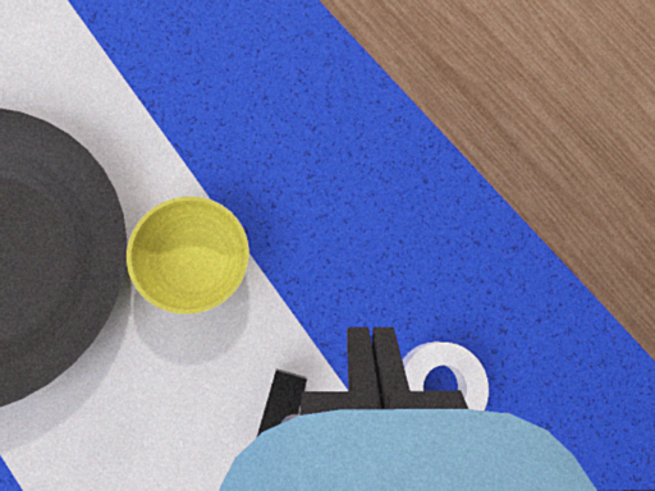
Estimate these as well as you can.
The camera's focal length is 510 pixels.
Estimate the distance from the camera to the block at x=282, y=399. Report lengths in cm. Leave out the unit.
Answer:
34.4
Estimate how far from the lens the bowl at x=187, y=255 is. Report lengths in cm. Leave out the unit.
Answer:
37.3
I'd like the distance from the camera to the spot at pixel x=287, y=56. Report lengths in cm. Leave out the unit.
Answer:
41.2
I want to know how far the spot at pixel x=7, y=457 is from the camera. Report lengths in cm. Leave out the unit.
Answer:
34.3
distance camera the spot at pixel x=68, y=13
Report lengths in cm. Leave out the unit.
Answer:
40.1
